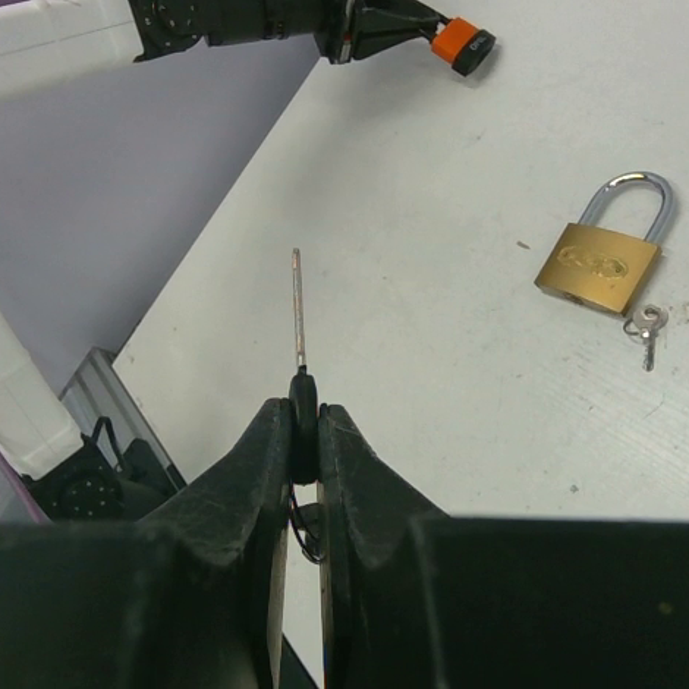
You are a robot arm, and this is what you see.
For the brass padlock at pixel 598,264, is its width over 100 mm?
No.

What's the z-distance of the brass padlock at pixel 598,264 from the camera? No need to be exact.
419 mm, roughly.

